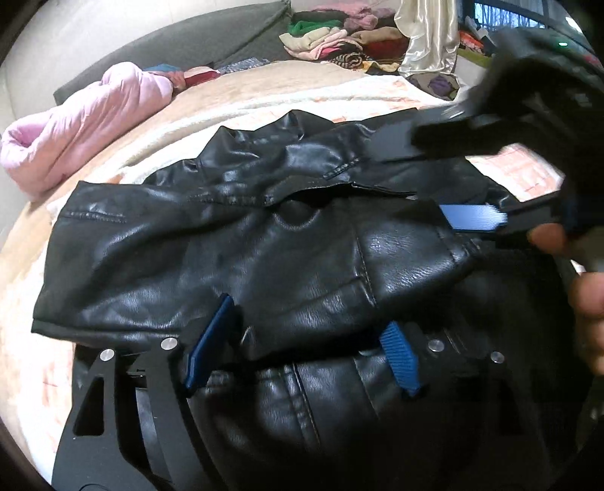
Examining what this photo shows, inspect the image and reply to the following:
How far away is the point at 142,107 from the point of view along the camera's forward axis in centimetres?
67.4

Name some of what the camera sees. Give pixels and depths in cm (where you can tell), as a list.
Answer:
- big bed (125,159): 34.8 cm
- black leather jacket (234,242): 15.5 cm
- pink puffy coat (72,128)

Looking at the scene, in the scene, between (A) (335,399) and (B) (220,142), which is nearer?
(A) (335,399)

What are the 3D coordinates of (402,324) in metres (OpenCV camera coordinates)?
(0.042, 0.035, 0.086)

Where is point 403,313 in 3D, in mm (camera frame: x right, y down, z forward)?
(44, 31, 90)

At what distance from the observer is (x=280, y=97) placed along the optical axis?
1.570 feet

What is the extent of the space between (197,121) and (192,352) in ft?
1.578

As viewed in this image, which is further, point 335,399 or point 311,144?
point 311,144

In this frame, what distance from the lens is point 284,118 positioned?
1.097 ft

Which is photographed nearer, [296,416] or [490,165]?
[296,416]

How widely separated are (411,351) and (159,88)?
125.9cm

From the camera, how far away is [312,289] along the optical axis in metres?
0.110

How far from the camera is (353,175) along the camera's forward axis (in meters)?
0.195

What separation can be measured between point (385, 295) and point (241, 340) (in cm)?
7.1

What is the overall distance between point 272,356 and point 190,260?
87 mm

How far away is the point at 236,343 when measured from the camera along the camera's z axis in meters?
0.104

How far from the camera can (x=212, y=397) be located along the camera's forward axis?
0.101 metres

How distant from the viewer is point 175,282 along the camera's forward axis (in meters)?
0.137
